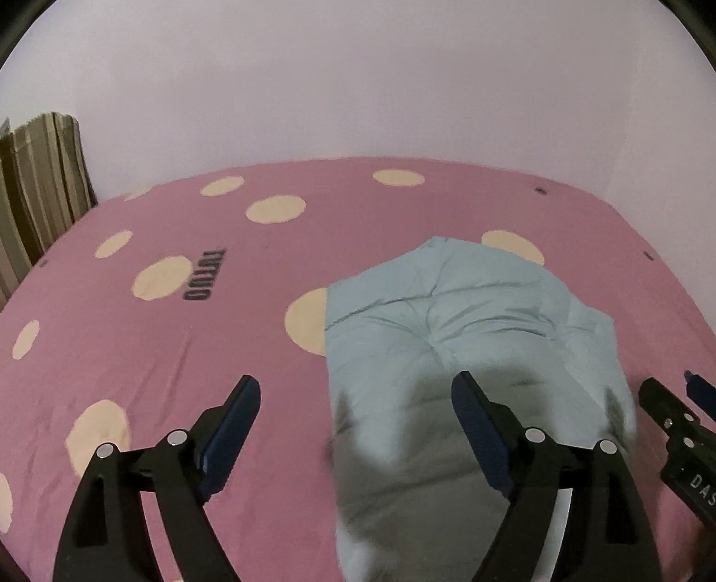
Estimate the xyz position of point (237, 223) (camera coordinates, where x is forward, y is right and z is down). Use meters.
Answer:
(0.448, -0.205, -0.117)

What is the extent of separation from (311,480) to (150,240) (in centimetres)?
49.4

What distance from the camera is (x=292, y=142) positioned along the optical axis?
0.662 metres

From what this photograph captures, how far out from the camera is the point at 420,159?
0.676 meters

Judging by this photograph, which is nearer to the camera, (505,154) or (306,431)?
(306,431)

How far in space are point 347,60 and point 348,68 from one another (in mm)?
22

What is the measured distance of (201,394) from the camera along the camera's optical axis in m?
0.225

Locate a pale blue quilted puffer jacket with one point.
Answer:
(455, 318)

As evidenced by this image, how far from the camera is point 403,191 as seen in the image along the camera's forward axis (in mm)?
519

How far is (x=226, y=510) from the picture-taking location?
0.148 meters

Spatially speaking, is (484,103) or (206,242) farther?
(484,103)

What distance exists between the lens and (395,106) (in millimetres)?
602

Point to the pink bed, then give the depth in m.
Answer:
(120, 364), 0.234 m

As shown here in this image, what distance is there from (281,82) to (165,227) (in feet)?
1.449

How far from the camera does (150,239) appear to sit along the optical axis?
1.416 feet

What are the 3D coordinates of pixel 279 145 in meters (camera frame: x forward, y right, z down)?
(0.667, -0.207, -0.384)

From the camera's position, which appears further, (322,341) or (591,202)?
(591,202)

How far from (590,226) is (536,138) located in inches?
12.33

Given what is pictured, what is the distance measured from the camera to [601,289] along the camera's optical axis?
32.4cm
